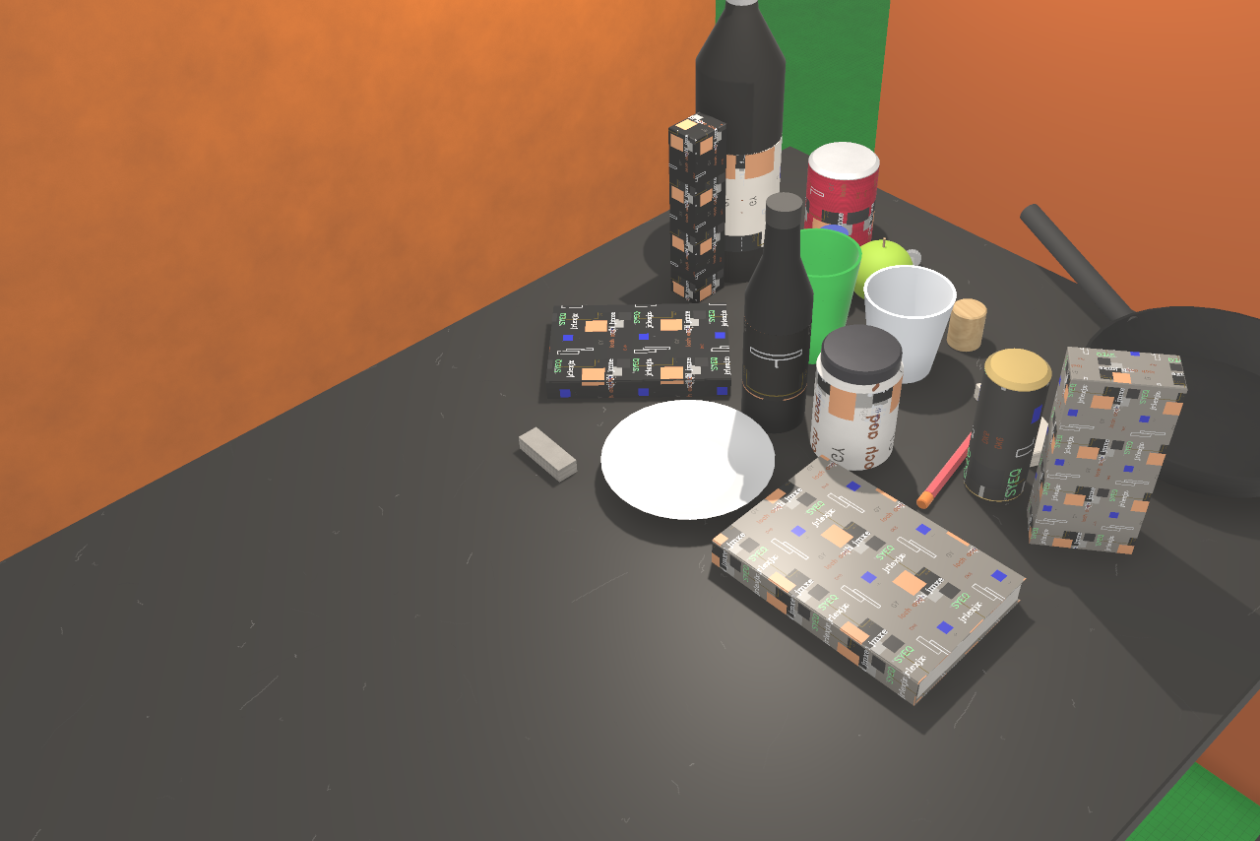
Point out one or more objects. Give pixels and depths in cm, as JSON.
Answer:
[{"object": "bottle", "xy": [778, 323], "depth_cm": 108.3}, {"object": "jar", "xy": [856, 396], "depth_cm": 106.3}]

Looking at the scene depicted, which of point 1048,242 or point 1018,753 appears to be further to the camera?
point 1048,242

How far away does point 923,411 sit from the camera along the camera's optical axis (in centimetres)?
118.4

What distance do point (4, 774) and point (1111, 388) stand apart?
864mm

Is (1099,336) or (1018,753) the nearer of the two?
(1018,753)

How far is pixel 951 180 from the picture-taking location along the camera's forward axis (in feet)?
5.371

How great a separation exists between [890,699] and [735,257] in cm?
54.5

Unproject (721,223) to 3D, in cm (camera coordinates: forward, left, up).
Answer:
(128.3, -9.3, 20.1)

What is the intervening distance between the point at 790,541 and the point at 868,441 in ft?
0.425

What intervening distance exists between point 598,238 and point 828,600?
30.15 inches

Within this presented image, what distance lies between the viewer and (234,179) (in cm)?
122.2

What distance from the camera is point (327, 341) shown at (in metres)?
1.399

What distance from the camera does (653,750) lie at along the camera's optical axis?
3.014 ft

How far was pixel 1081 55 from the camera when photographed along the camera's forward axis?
1.409m

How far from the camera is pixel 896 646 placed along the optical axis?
947 mm

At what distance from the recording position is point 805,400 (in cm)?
117.1

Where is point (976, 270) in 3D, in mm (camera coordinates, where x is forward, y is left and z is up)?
(1350, -372, 161)

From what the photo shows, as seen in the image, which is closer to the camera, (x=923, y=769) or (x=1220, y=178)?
(x=923, y=769)
